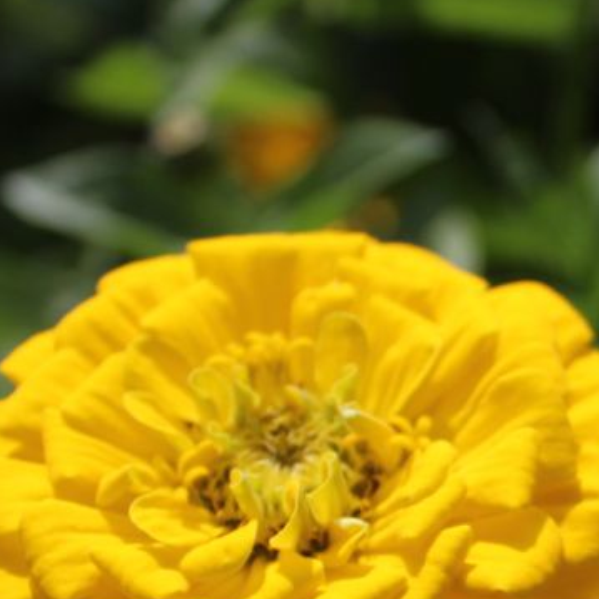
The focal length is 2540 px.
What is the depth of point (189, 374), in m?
0.31
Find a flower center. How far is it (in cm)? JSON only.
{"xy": [287, 447], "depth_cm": 31.2}
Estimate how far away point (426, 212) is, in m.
0.46
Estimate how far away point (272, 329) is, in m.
0.32
